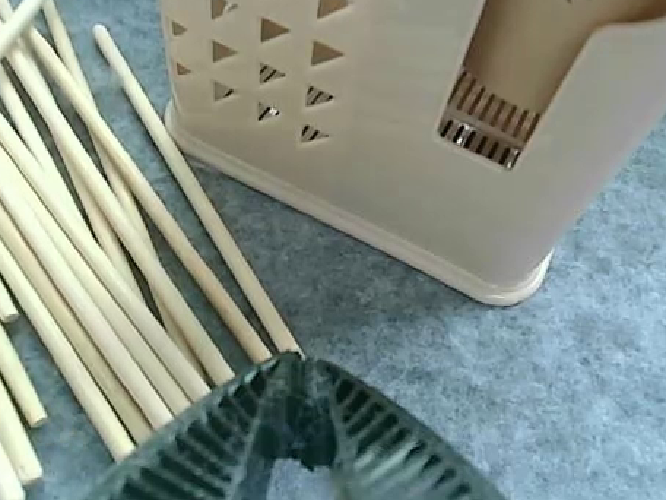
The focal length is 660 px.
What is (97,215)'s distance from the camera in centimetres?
20.8

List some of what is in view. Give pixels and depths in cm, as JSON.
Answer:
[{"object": "chopsticks", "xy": [6, 214], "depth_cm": 19.9}, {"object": "basket", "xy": [343, 70], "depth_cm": 17.3}]

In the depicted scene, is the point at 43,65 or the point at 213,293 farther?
the point at 43,65

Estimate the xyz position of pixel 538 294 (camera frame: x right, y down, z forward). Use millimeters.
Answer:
(69, 15, 221)

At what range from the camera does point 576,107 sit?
0.15 meters

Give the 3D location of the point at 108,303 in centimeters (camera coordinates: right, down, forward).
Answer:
(-6.3, 1.5, 18.8)

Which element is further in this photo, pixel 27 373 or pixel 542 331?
pixel 542 331

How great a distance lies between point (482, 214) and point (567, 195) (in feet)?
0.08

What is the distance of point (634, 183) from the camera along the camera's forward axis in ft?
0.84

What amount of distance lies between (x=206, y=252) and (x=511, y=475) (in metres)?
0.11

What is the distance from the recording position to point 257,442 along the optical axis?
0.324ft

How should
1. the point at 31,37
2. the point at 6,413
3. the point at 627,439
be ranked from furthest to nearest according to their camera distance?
the point at 31,37 → the point at 627,439 → the point at 6,413

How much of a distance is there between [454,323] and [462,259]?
21 mm

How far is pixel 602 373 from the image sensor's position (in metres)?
0.21

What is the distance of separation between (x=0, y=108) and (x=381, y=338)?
0.500ft

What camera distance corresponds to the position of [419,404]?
19.3 centimetres

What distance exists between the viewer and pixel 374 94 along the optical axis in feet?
0.57

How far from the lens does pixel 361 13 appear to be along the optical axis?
15.7 centimetres
